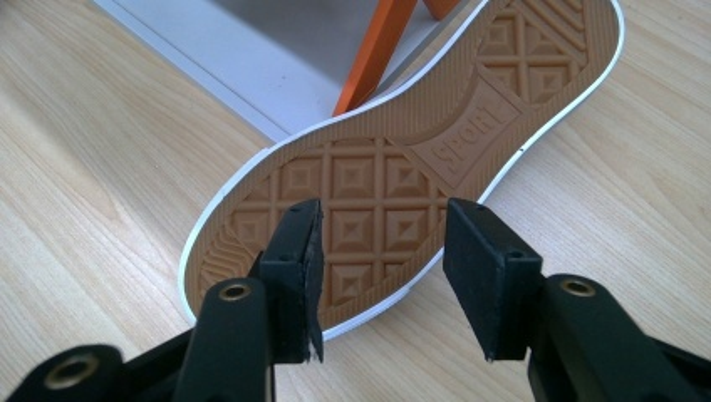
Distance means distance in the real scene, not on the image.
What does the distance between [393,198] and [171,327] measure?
143mm

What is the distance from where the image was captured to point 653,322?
0.198m

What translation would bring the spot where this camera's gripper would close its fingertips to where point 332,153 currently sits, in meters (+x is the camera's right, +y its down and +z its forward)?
(-0.019, -0.028, 0.055)

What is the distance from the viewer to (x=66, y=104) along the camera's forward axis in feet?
0.806

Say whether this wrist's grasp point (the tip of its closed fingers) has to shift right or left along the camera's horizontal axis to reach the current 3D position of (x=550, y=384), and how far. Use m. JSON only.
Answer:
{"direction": "right", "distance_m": 0.027}

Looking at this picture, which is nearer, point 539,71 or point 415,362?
point 539,71

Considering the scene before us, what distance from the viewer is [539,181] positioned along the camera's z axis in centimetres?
22.4

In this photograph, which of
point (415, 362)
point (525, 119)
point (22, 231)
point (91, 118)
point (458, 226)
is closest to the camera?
point (458, 226)

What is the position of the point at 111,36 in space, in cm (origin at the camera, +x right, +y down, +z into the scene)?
(-17.7, -12.0, 26.3)

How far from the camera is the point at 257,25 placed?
25.2cm

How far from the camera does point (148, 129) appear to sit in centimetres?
23.9

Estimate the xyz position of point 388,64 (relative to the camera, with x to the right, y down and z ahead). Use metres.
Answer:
(0.022, -0.089, 0.239)

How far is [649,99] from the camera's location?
0.239 metres

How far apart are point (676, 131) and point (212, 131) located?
0.300m

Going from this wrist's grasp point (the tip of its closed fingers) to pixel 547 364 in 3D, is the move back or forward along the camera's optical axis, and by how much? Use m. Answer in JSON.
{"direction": "back", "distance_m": 0.045}

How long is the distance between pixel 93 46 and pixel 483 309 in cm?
31.4

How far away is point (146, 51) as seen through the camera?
0.849ft

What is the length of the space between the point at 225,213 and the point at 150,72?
15.1 cm

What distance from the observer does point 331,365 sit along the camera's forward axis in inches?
7.60

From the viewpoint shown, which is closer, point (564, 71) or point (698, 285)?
point (564, 71)

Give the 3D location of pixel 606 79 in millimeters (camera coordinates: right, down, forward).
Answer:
(170, -82, 245)

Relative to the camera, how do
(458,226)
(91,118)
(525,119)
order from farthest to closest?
(91,118)
(525,119)
(458,226)

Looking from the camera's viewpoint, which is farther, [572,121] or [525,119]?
[572,121]

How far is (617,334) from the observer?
0.056 meters

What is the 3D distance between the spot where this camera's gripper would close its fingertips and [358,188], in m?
0.056

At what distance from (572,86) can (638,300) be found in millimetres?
127

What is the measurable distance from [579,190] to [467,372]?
0.128 m
